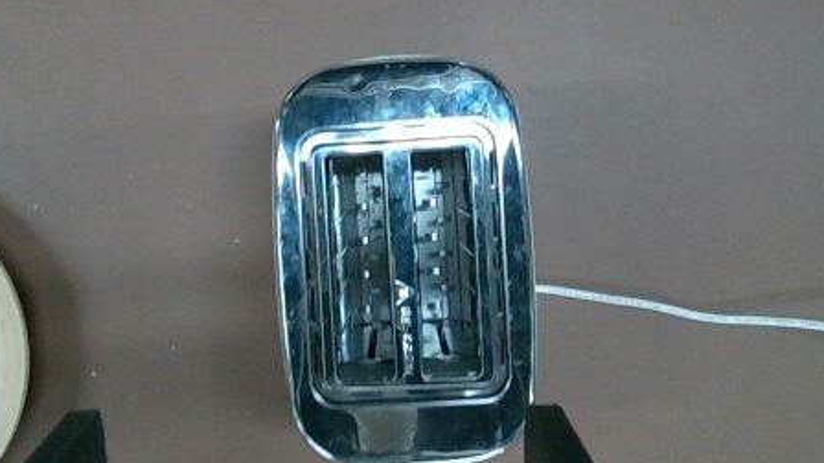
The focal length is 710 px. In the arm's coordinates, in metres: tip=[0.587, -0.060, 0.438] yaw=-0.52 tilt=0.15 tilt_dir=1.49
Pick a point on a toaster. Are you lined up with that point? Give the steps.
Toaster: at (405, 258)
Going straight down, the gripper lands at: (372, 266)
Gap right in the image ≈ 0.021 m
Gap up in the image ≈ 0.007 m
Image right, in the arm's axes = (cos(yaw), sin(yaw)) = (cos(-0.52), sin(-0.52)) = (0.868, -0.497)
Image up, in the arm's axes = (-sin(yaw), cos(yaw)) = (0.497, 0.868)
Move = gap right × image right + gap up × image up = 0.021 × (0.868, -0.497) + 0.007 × (0.497, 0.868) = (0.022, -0.004) m
Goal = tip + move = (0.587, -0.060) + (0.022, -0.004) = (0.609, -0.064) m
Distance to move = √(0.022² + (-0.004)²) = 0.022 m
Lined up (within 0.02 m)? 0.022 ≥ 0.02, so no
